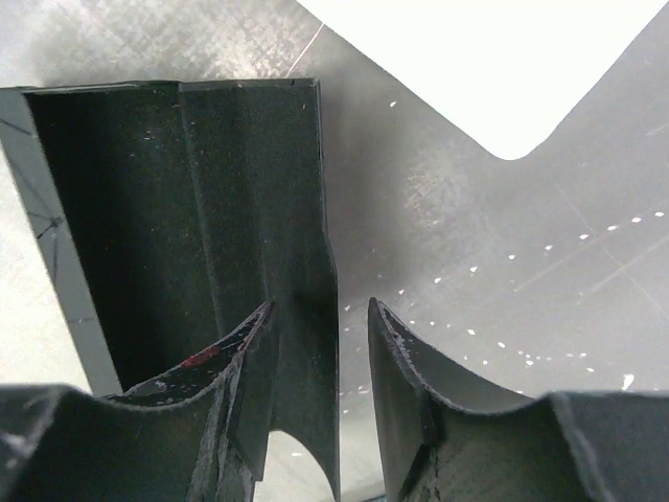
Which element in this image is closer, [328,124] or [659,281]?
[328,124]

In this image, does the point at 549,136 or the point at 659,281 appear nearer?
the point at 549,136

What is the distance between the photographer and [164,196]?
0.15 m

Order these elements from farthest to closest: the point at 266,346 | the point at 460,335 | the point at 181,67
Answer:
the point at 460,335 → the point at 181,67 → the point at 266,346

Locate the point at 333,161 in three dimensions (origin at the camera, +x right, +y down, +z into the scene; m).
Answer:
(0.000, -0.034, 0.149)

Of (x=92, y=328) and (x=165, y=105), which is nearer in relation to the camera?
(x=165, y=105)

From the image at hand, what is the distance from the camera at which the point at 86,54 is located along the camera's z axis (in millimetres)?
135

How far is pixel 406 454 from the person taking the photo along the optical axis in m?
0.08

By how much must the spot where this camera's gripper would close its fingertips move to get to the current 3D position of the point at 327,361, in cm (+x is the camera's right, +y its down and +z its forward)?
(0.1, 2.6, 2.7)

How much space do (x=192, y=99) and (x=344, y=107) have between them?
2.07 inches

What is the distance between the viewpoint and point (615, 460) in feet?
0.10

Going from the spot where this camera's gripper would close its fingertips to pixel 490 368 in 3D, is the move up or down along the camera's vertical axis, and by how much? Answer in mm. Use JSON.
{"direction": "down", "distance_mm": 32}

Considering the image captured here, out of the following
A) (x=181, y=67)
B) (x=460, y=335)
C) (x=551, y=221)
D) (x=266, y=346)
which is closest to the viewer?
(x=266, y=346)

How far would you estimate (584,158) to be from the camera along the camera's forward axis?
0.481 ft

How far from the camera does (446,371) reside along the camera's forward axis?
0.285 ft

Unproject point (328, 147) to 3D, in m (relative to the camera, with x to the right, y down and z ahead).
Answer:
(-0.002, -0.038, 0.147)

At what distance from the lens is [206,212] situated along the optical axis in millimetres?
158

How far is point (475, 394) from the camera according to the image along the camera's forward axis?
2.86 inches

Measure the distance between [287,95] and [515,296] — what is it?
121 mm

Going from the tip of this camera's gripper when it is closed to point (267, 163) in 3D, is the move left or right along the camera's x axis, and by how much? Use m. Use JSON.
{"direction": "left", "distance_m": 0.021}

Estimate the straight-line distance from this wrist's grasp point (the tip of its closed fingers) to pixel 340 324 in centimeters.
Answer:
3.2

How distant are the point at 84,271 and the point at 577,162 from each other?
0.624 ft

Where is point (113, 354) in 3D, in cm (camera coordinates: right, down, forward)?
(-9.5, 4.3, 17.4)

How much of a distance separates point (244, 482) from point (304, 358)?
0.09 metres

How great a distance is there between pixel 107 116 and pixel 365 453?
19.3cm

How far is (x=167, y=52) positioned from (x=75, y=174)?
0.06 m

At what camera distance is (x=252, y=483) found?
0.10 meters
